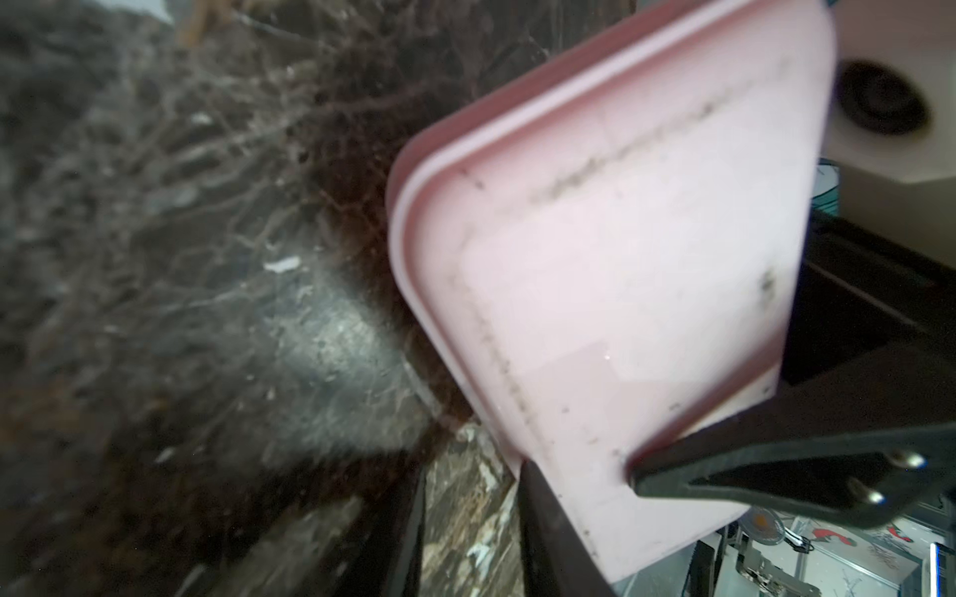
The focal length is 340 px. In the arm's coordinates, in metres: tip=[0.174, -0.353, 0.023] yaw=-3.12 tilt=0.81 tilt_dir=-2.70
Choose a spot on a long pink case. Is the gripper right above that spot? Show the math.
Long pink case: pixel (620, 259)
Where the gripper would land: (437, 460)
Offset right in the picture ≈ 0.008 m
Offset up in the picture ≈ 0.060 m
Picture right, in the arm's axes = (cos(yaw), sin(yaw)) = (cos(-3.12), sin(-3.12)) = (-1.000, -0.022)
Picture up, in the arm's axes = (-sin(yaw), cos(yaw)) = (0.022, -1.000)
Move = offset right × picture right + offset up × picture up = 0.008 × (-1.000, -0.022) + 0.060 × (0.022, -1.000) = (-0.007, -0.060) m
New position = tip + move = (0.174, -0.353) + (-0.007, -0.060) = (0.167, -0.413) m
Length of the move = √((-0.007)² + (-0.060)²) = 0.060 m
Lined up (within 0.02 m)? 0.060 ≥ 0.02, so no
